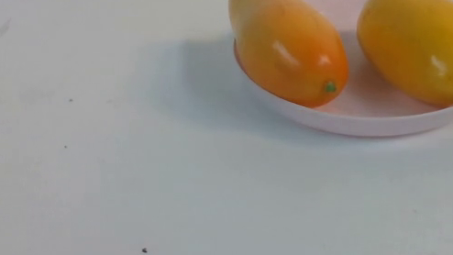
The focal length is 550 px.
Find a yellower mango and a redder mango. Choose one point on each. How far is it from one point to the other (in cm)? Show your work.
Yellower mango: pixel (425, 43), depth ≈ 33.8 cm
Redder mango: pixel (289, 45), depth ≈ 33.0 cm
Offset in the image plane ≈ 8.2 cm
Depth offset = 33.8 - 33.0 = 0.8 cm
Total distance = √(offset in the image plane² + depth offset²) = √(8.2² + 0.8²) = 8.2 cm
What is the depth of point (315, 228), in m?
0.29
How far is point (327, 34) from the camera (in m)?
0.34
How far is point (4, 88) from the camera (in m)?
0.40
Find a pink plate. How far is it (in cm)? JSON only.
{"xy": [370, 110], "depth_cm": 36.7}
